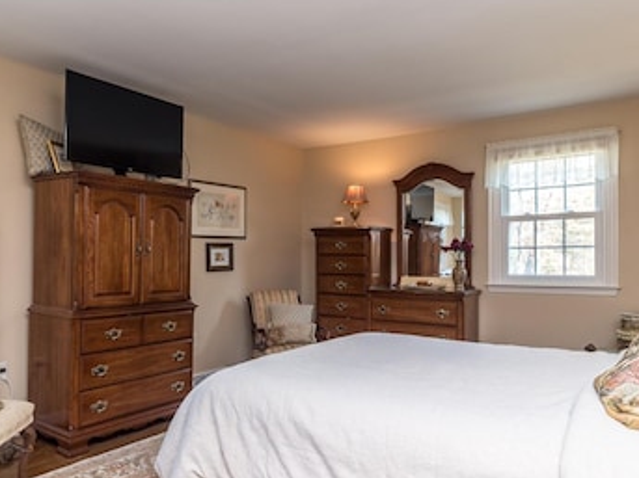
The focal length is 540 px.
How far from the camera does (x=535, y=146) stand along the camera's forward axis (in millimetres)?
4690

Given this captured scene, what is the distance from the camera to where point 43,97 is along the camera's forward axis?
348 cm

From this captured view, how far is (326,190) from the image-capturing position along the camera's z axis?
5820 millimetres

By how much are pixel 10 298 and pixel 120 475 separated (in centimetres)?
138

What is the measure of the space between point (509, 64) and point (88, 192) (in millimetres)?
2744

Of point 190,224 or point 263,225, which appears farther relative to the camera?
point 263,225

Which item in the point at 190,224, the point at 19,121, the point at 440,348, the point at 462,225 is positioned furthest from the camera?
the point at 462,225

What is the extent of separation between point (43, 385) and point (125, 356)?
53cm

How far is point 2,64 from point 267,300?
2.90 meters

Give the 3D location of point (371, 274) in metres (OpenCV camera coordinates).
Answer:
(0.46, 0.34, 5.07)

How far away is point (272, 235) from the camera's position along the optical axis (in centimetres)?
553

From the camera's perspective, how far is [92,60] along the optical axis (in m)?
3.29

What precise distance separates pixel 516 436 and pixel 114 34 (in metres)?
2.76

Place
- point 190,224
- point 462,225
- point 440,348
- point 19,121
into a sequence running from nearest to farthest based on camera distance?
point 440,348 → point 19,121 → point 190,224 → point 462,225

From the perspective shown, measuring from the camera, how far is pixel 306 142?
5.68 meters

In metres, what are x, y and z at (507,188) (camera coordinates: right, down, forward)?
(1.60, -0.43, 4.87)

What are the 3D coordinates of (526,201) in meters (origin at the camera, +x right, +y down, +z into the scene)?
(1.73, -0.31, 4.79)

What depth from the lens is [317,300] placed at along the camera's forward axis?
528cm

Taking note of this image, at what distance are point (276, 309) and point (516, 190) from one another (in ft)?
7.66

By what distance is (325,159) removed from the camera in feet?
19.2

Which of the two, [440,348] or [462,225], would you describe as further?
[462,225]

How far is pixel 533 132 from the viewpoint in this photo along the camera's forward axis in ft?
15.5

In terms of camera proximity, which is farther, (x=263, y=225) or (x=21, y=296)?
(x=263, y=225)
